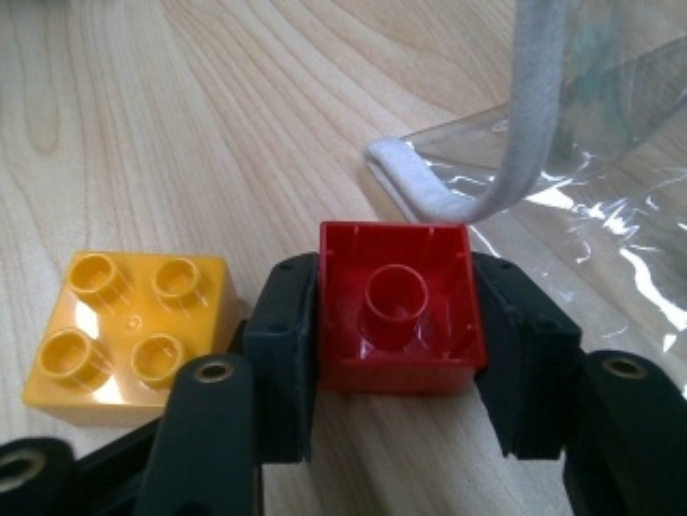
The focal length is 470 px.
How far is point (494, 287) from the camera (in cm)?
8.0
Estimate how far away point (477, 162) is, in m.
0.14
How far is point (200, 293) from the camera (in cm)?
9.2
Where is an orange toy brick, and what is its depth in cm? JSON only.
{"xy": [144, 317], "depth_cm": 9.0}
